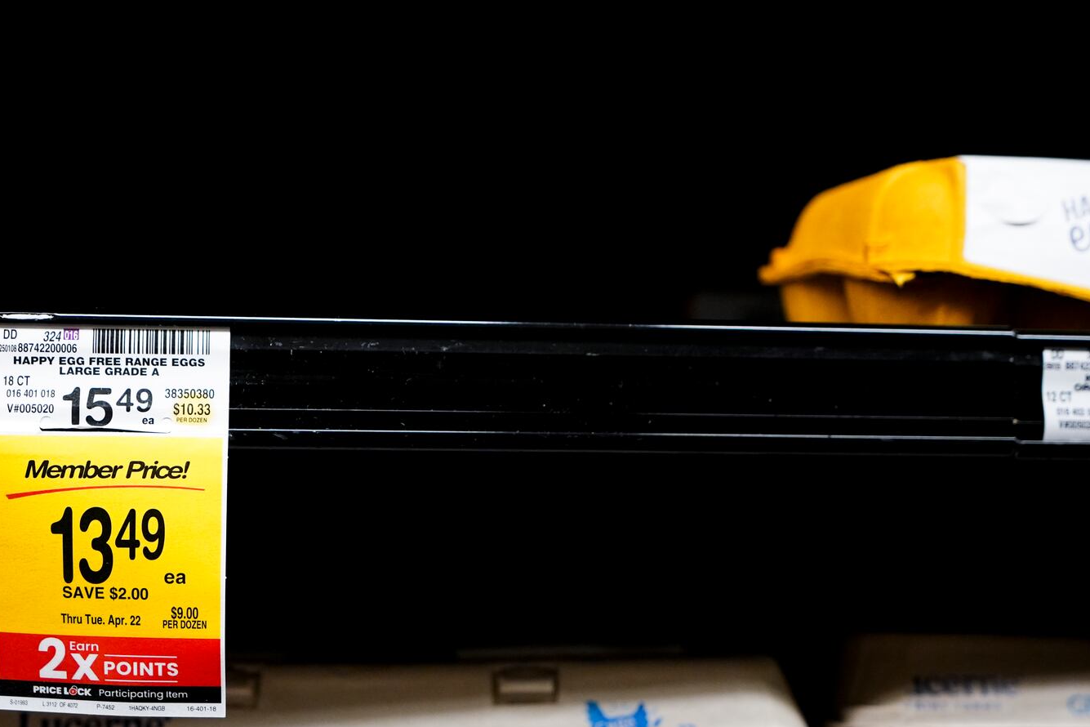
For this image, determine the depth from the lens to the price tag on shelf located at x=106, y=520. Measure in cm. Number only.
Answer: 32.6
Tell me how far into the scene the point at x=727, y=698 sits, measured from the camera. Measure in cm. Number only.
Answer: 40.3
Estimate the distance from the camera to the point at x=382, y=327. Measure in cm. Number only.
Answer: 32.9
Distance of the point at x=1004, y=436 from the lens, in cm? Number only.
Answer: 34.1
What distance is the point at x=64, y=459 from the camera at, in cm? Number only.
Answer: 32.3
